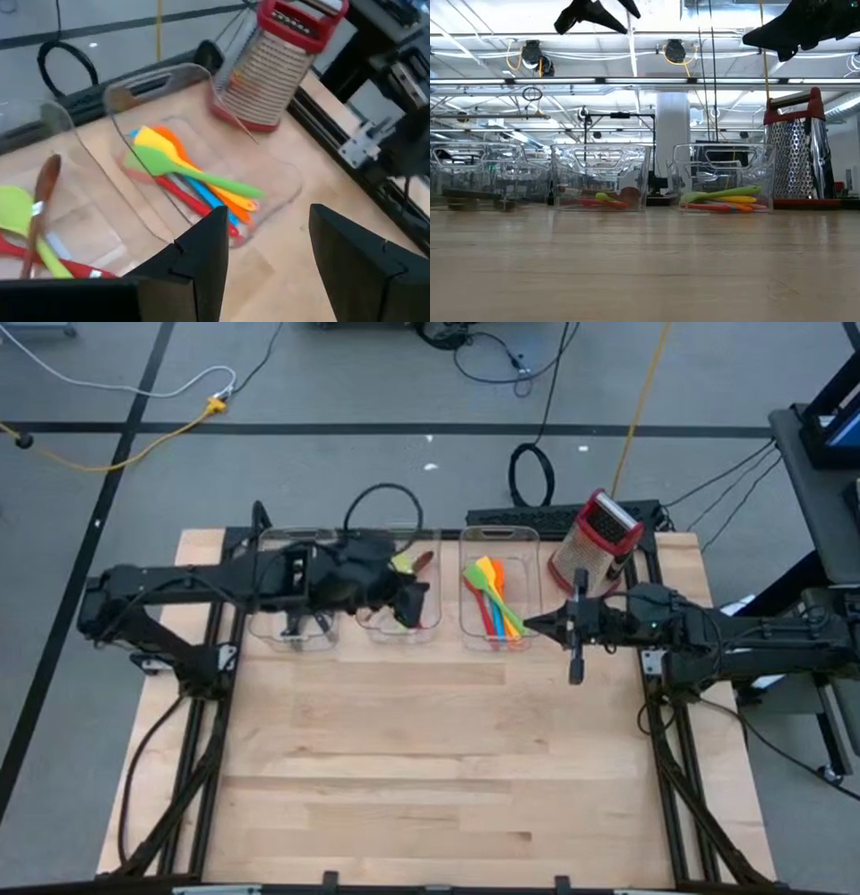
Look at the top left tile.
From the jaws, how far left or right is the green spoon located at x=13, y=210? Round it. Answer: Left 26 centimetres
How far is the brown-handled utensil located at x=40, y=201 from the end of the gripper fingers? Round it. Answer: 32 centimetres
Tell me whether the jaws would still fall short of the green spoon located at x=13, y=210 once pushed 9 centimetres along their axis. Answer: Yes
